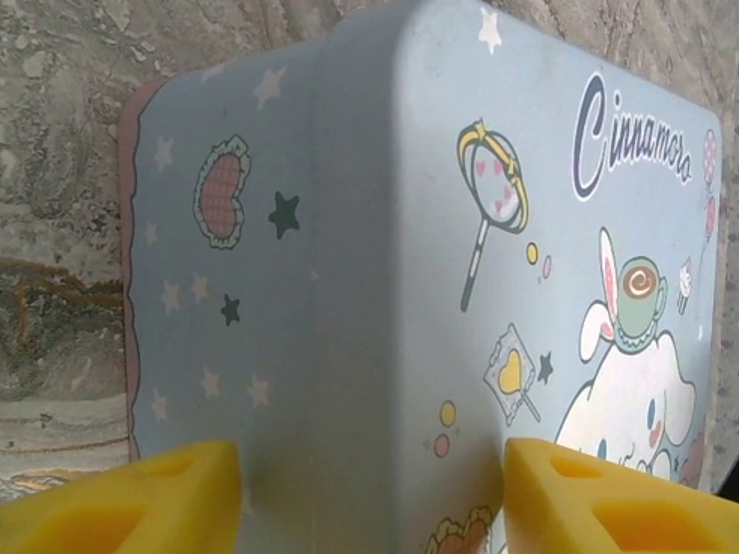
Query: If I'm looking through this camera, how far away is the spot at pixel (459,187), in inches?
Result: Around 3.0 inches.
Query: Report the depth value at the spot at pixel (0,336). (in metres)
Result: 0.105 metres or so.
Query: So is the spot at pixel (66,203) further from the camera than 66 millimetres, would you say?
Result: Yes
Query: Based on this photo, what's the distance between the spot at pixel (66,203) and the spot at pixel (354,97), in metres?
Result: It comes to 0.070 metres.
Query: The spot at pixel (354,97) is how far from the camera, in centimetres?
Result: I'd estimate 7.1 centimetres.
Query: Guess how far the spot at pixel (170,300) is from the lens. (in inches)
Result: Somewhere near 4.2 inches.
